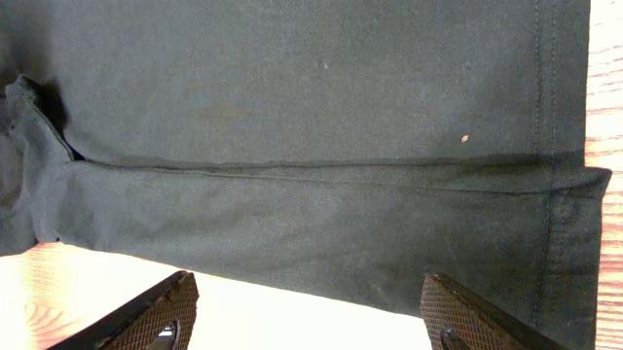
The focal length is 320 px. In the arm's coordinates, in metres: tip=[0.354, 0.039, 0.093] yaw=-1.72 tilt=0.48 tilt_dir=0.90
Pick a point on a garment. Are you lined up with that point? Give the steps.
Garment: at (318, 147)
Where the gripper would land: (382, 202)
Gap right in the picture ≈ -0.042 m
Gap up in the picture ≈ 0.030 m
Picture right, in the arm's axes = (cos(yaw), sin(yaw)) = (cos(-1.72), sin(-1.72)) = (-0.149, -0.989)
Picture up, in the arm's axes = (-sin(yaw), cos(yaw)) = (0.989, -0.149)
Move = gap right × picture right + gap up × picture up = -0.042 × (-0.149, -0.989) + 0.030 × (0.989, -0.149) = (0.036, 0.037) m
Target = tip + move = (0.354, 0.039) + (0.036, 0.037) = (0.390, 0.076) m
Length of the move = √(0.036² + 0.037²) = 0.052 m
Lined up (within 0.02 m)? 0.052 ≥ 0.02, so no
